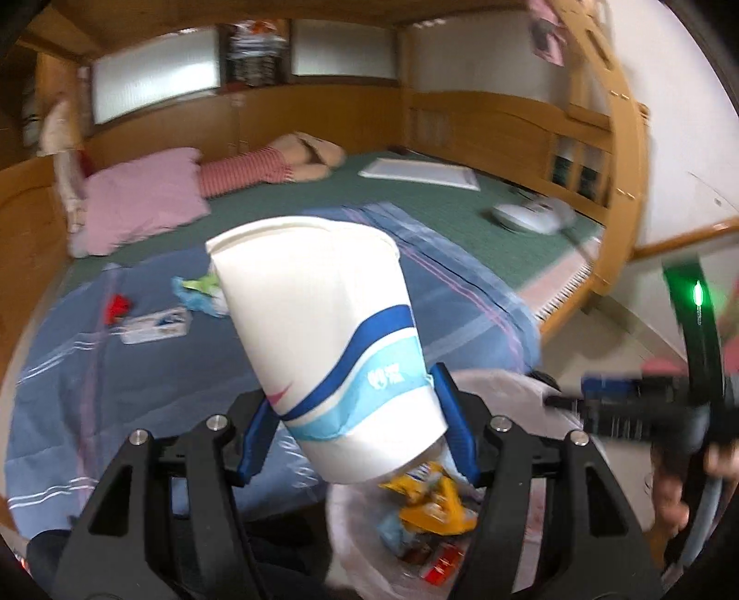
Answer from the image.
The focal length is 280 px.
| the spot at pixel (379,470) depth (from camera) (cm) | 8 |
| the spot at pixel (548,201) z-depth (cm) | 81 |
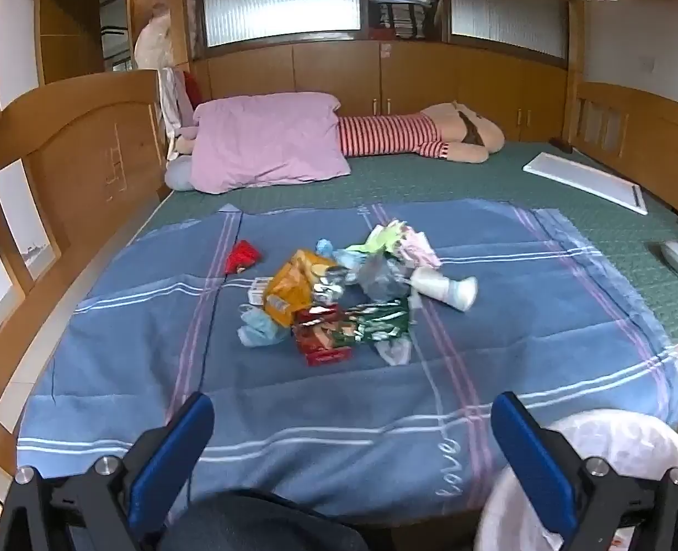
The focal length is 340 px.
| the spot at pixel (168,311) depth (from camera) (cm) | 51 |
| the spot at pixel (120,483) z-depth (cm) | 6 |
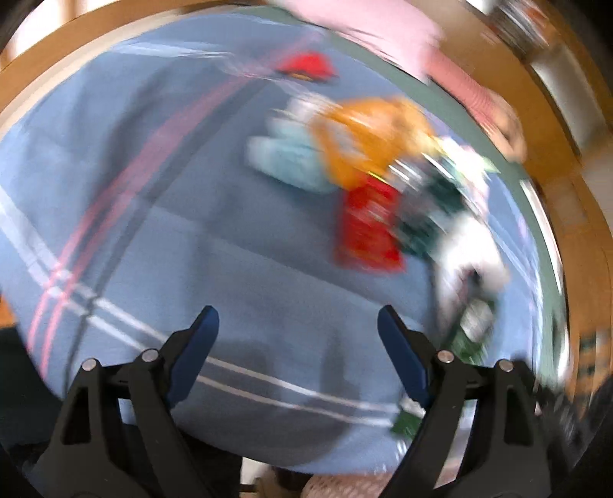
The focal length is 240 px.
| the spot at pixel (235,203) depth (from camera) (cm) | 17 |
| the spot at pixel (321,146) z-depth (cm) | 15 |
